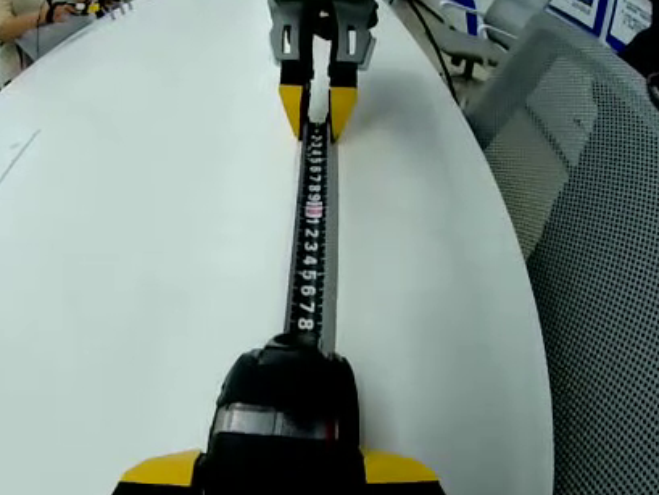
Distance, the point at <487, 220> to the point at <276, 137>?
A. 19 centimeters
B. 10 centimeters
=> A.
Depth reading at the point at <414, 236>?
A. 50 centimeters
B. 23 centimeters
C. 5 centimeters
D. 11 centimeters
=> B.
The point at <414, 236> from the point at <211, 83>, distance?
A. 19 centimeters
B. 33 centimeters
C. 11 centimeters
D. 57 centimeters
=> B.
What distance is the point at <487, 220> from the camera at?
A. 12 centimeters
B. 24 centimeters
=> B.
Answer this for the image: the point at <276, 137> closer to the camera than the point at <145, 310>?
A. No
B. Yes
=> A.
Next, the distance between the point at <157, 484> and the point at <519, 328>.
A. 21 centimeters
B. 42 centimeters
=> A.
Which is farther from the spot the photo was taken from, the point at <211, 83> or the point at <519, 328>?
A. the point at <519, 328>
B. the point at <211, 83>
=> B.
